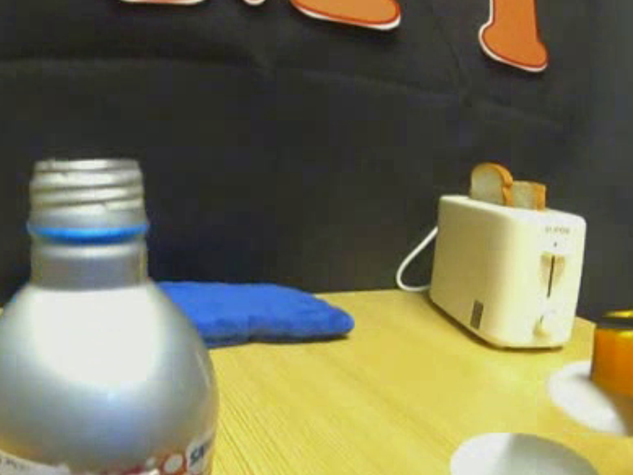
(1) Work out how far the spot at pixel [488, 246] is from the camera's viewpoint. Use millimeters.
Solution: 545
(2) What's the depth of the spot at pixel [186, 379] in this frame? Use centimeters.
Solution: 9.6
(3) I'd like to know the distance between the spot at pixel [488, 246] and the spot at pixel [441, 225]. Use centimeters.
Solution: 10.5
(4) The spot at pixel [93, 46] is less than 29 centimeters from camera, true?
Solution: no
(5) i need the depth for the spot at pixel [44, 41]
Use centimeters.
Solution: 43.6
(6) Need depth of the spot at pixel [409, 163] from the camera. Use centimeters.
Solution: 68.8
